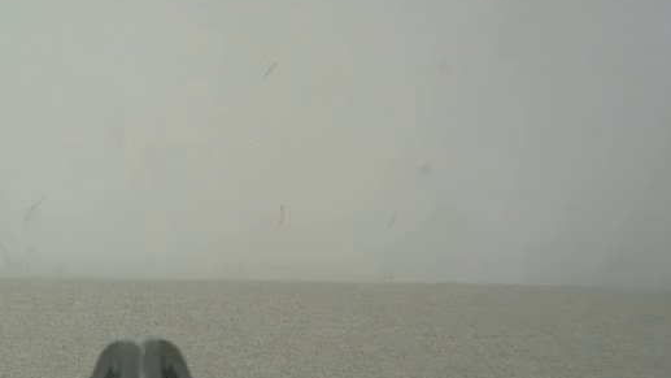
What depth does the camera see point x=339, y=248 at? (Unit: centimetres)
Seen from the camera, point x=339, y=248 lies at a depth of 64.1 cm.
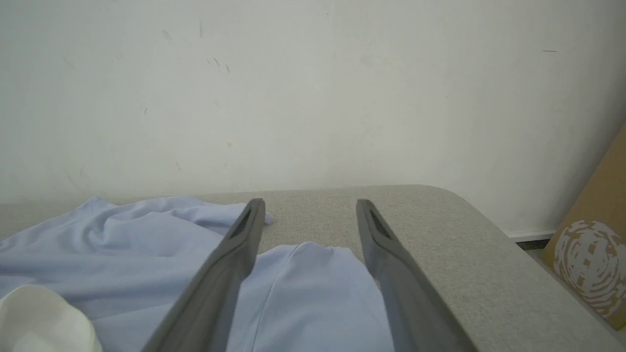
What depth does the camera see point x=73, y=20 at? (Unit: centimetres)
Seen from the camera, point x=73, y=20 lies at a depth of 38.7 cm.
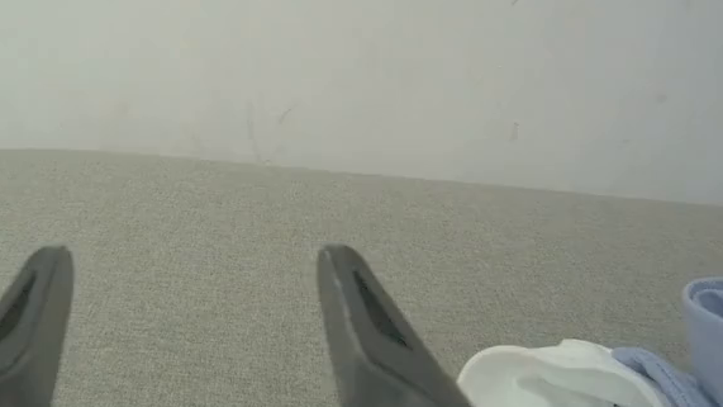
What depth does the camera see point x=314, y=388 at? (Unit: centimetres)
Seen from the camera, point x=314, y=388 lies at a depth of 28.4 cm.
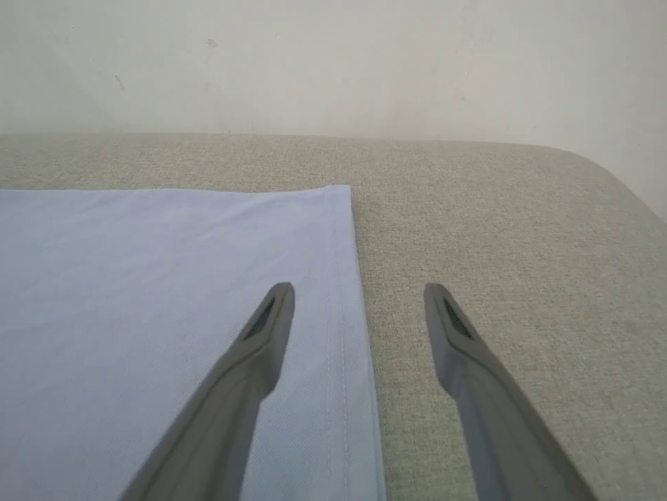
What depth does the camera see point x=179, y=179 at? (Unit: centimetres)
Seen from the camera, point x=179, y=179 lies at a depth of 26.9 cm.
